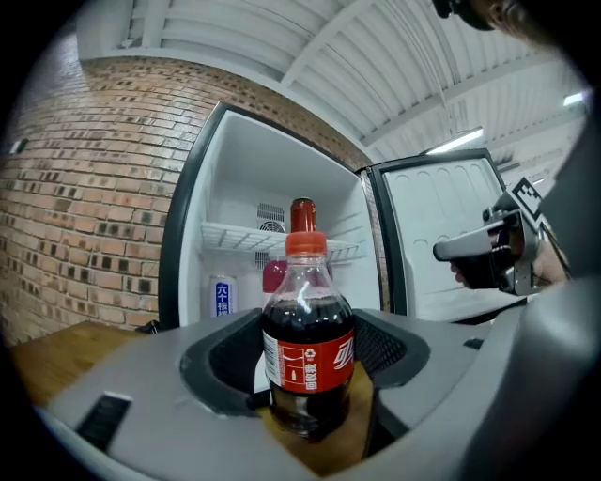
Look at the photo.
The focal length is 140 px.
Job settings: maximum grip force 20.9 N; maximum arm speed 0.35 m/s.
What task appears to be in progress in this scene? Moving a drink to or from a refrigerator
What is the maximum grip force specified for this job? 20.9 N
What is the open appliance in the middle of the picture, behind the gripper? A refrigerator
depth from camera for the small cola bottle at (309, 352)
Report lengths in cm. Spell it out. eight centimetres
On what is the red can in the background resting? On the white wire shelf
